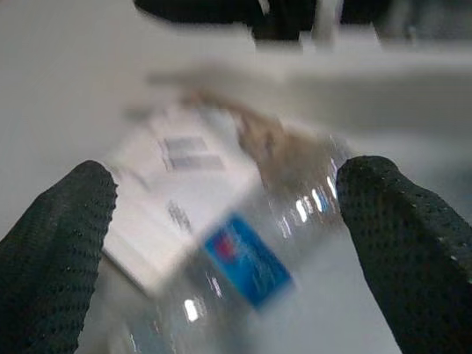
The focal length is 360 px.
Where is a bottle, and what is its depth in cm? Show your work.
Pixel: (238, 269)
Opposite edges: (209, 235), (282, 304)
Span in the image = √((282 - 209)² + (304 - 235)²) = 100 px
Real span ≈ 6.0 cm
Distance = focal length · real span / span in the image = 360 · 6.0 / 100 = 21.6 cm
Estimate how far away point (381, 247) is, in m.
0.079
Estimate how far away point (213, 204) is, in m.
0.249
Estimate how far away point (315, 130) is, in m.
0.274
